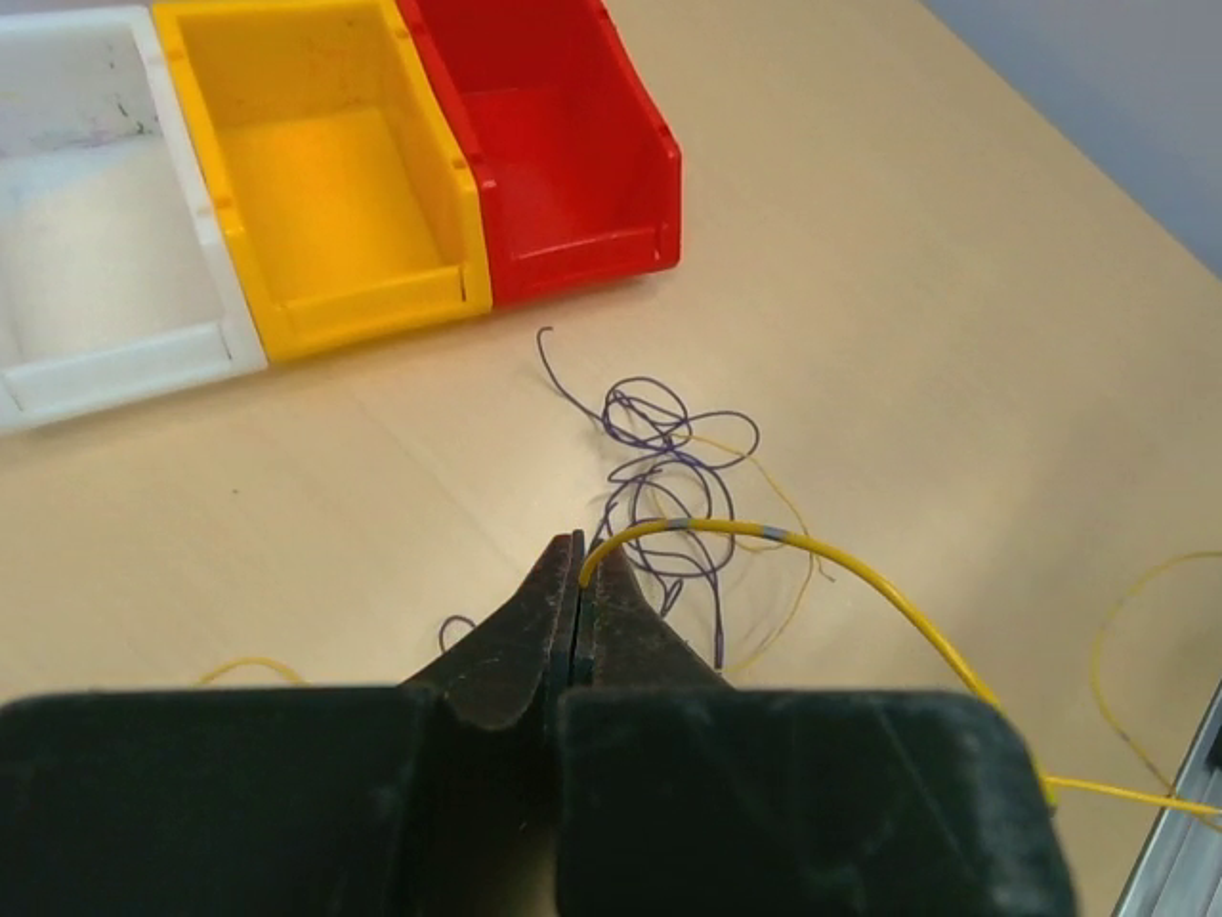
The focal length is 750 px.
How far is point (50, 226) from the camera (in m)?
0.396
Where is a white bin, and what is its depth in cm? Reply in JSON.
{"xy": [121, 295], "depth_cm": 39.4}
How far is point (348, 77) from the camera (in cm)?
44.0
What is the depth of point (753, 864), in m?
0.029
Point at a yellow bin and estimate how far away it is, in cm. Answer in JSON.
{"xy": [340, 186], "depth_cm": 44.5}
